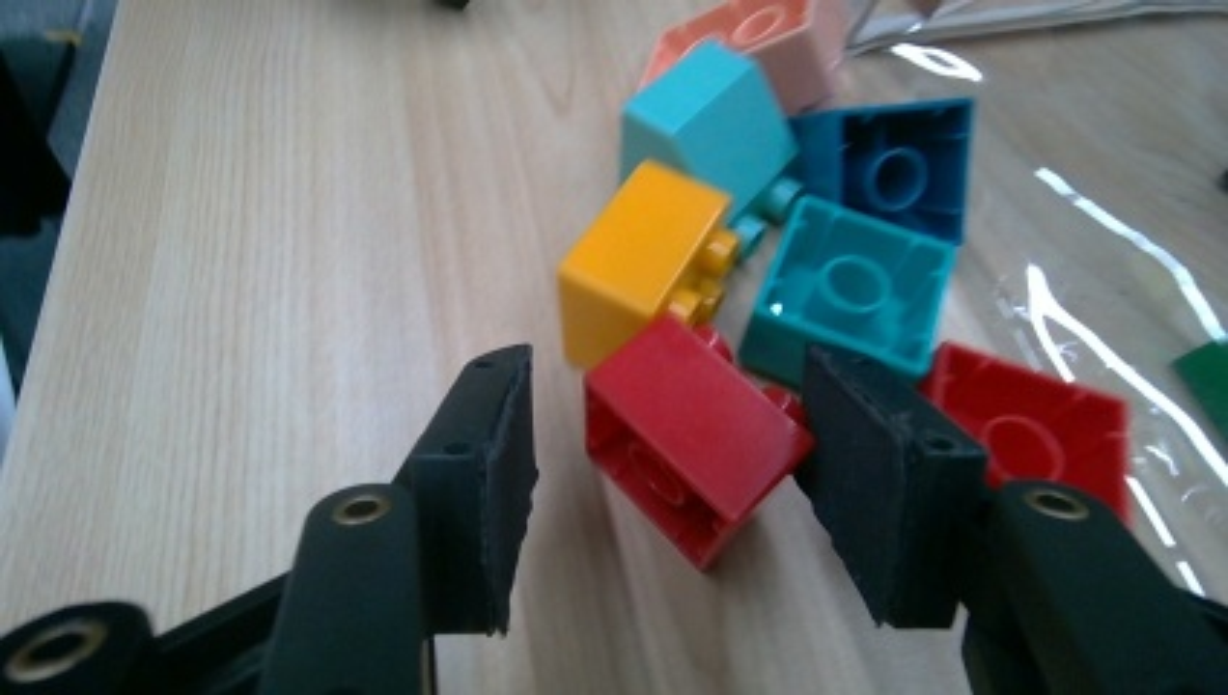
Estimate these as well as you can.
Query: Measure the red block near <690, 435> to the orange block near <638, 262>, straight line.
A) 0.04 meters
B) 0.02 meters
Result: A
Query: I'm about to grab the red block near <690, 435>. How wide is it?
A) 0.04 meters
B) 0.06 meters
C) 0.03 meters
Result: C
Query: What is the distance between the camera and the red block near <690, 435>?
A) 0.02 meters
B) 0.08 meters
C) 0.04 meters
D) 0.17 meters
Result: B
